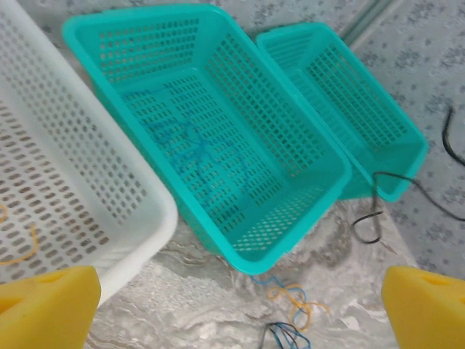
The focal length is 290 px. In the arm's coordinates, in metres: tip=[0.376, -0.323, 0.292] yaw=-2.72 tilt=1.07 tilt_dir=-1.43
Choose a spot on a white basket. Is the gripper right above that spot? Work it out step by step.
White basket: pixel (76, 181)
Going straight down, the gripper lands at: (122, 329)
Gap right in the picture ≈ -0.085 m
Gap up in the picture ≈ 0.149 m
Picture right, in the arm's axes = (cos(yaw), sin(yaw)) = (cos(-2.72), sin(-2.72)) = (-0.912, -0.409)
Picture up, in the arm's axes = (-sin(yaw), cos(yaw)) = (0.409, -0.912)
Move = gap right * picture right + gap up * picture up = -0.085 * (-0.912, -0.409) + 0.149 * (0.409, -0.912) = (0.138, -0.101) m
Goal = tip + move = (0.376, -0.323) + (0.138, -0.101) = (0.514, -0.424) m
Length of the move = sqrt(0.138^2 + (-0.101)^2) = 0.171 m
Lined up (within 0.02 m)? 0.171 >= 0.02, so no
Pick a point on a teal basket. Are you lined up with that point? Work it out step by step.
Teal basket: pixel (252, 170)
Going straight down, the gripper lands at: (122, 329)
Gap right in the picture ≈ 0.156 m
Gap up in the picture ≈ 0.238 m
Picture right, in the arm's axes = (cos(yaw), sin(yaw)) = (cos(-2.72), sin(-2.72)) = (-0.912, -0.409)
Picture up, in the arm's axes = (-sin(yaw), cos(yaw)) = (0.409, -0.912)
Move = gap right * picture right + gap up * picture up = 0.156 * (-0.912, -0.409) + 0.238 * (0.409, -0.912) = (-0.045, -0.281) m
Goal = tip + move = (0.376, -0.323) + (-0.045, -0.281) = (0.331, -0.604) m
Length of the move = sqrt((-0.045)^2 + (-0.281)^2) = 0.285 m
Lined up (within 0.02 m)? 0.285 >= 0.02, so no
